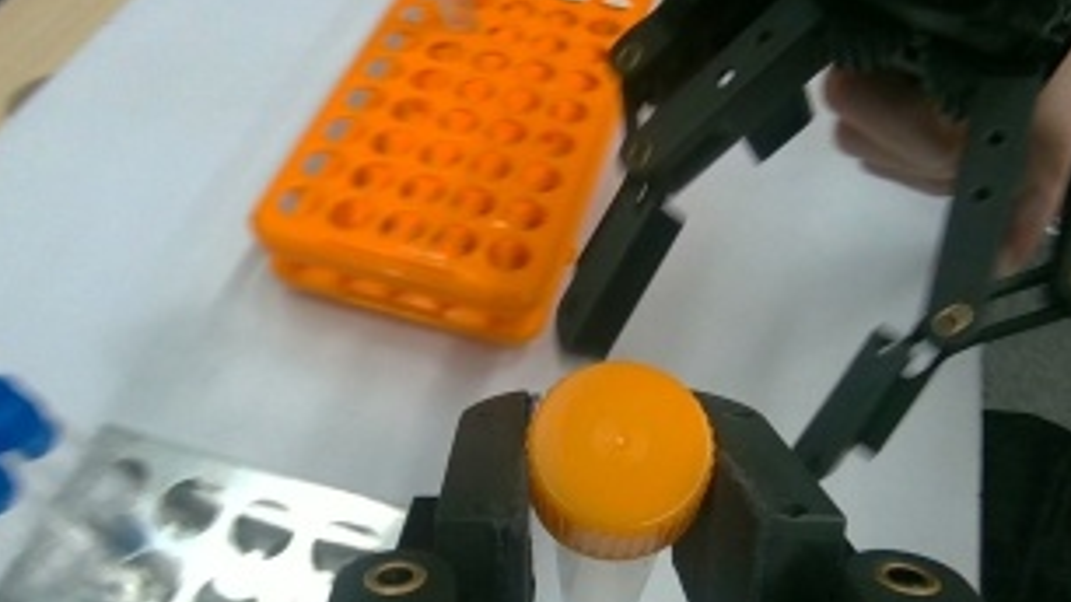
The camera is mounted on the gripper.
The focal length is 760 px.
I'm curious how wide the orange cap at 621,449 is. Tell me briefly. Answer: 2.2 centimeters or so.
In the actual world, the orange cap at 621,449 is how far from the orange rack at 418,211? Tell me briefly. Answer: Around 24.2 centimeters.
